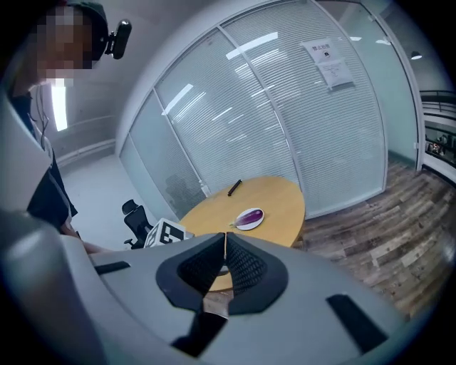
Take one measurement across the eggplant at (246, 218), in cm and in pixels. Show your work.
Real size ≈ 15.7 cm
Edge pixels: (233, 225), (262, 212)
Size in pixels = √((262 − 233)² + (225 − 212)²) = 32 px
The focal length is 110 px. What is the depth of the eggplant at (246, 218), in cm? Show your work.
Distance = focal length × real size / size in pixels = 110 × 15.7 / 32 = 54.0 cm
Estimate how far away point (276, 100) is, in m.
0.745
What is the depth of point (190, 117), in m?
1.064
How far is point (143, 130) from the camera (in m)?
1.367
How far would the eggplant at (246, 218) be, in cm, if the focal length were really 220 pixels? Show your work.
Distance = focal length × real size / size in pixels = 220 × 15.7 / 32 = 107.9 cm
